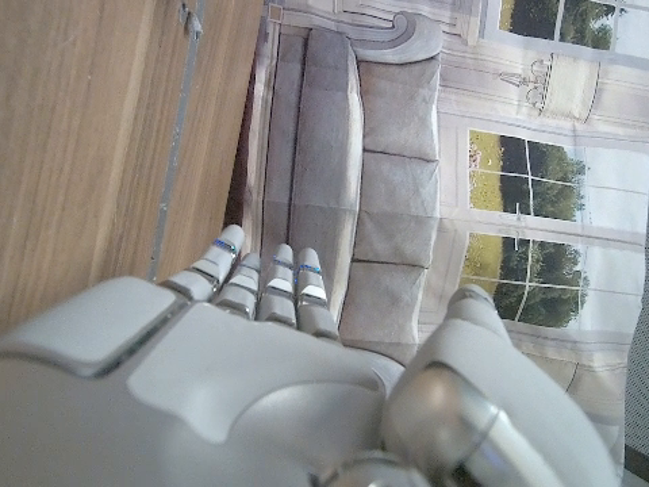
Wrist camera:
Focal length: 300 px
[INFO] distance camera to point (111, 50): 180 millimeters.
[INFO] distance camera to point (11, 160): 131 millimeters.
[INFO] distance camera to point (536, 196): 578 millimeters.
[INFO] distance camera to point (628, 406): 1166 millimeters.
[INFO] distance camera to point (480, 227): 553 millimeters.
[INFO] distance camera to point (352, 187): 539 millimeters.
